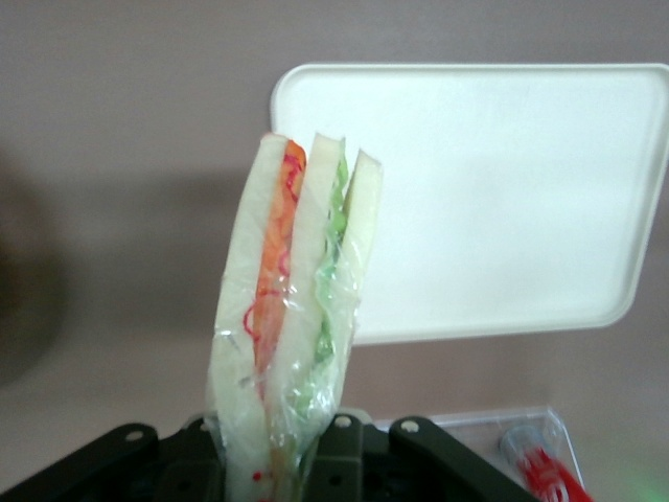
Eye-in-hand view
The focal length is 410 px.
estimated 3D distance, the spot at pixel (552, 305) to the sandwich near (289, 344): 40.3 cm
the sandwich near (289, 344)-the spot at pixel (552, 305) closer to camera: the sandwich near (289, 344)
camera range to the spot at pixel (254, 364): 11.7 cm
